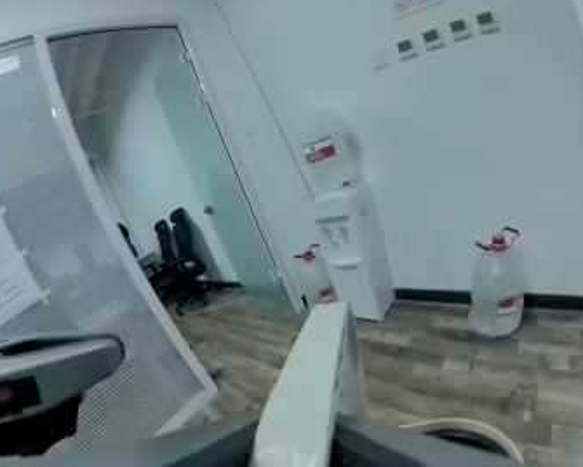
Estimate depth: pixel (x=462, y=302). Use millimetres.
1342 millimetres
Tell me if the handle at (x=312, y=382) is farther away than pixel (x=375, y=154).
no
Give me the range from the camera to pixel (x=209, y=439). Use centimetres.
6.5 centimetres
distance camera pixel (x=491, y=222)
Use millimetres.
1107 millimetres
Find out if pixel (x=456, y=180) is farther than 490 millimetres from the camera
yes
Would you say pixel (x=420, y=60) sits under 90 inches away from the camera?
yes
